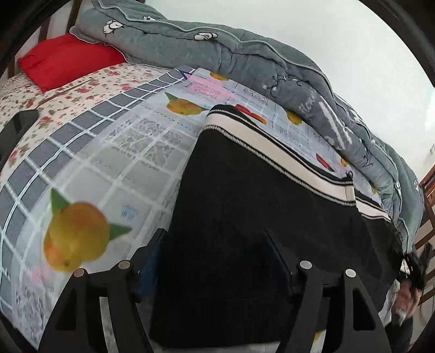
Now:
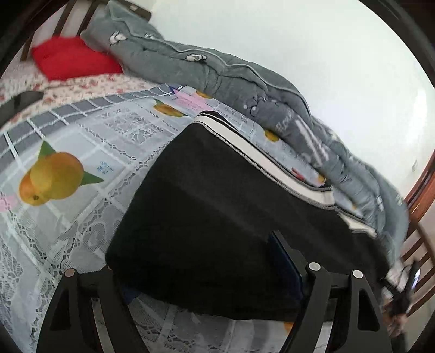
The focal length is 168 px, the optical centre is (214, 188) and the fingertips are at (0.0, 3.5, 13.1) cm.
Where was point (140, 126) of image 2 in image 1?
[157, 137]
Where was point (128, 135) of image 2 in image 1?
[145, 156]
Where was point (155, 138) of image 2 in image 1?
[177, 153]
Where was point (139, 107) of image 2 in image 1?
[150, 111]
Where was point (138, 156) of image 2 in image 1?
[162, 186]
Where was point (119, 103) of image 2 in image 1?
[127, 105]
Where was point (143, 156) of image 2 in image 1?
[169, 185]
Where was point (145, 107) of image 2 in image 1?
[157, 110]
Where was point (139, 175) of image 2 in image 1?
[169, 213]
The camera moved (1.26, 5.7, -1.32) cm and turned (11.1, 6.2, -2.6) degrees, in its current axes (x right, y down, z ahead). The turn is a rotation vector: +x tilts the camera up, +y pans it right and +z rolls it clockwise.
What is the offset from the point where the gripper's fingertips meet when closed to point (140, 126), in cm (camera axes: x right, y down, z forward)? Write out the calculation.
Same point in image 1: (157, 137)
Lens distortion: too large to triangulate
Depth ≈ 20.2 cm
Right of the camera ≈ -10.1 cm
Down from the camera ≈ -8.6 cm
Offset = (right, down, depth) - fingertips = (-10.1, -8.6, 20.2) - (0.0, 3.5, 13.1) = (-10.1, -12.1, 7.1) cm
Between the fingers? no
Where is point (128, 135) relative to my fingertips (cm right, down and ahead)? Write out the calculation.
Same point in image 1: (145, 156)
Lens distortion: too large to triangulate
Depth ≈ 17.3 cm
Right of the camera ≈ -10.3 cm
Down from the camera ≈ -6.4 cm
Offset = (right, down, depth) - fingertips = (-10.3, -6.4, 17.3) - (0.0, 3.5, 13.1) = (-10.3, -9.9, 4.2) cm
Between the fingers? no
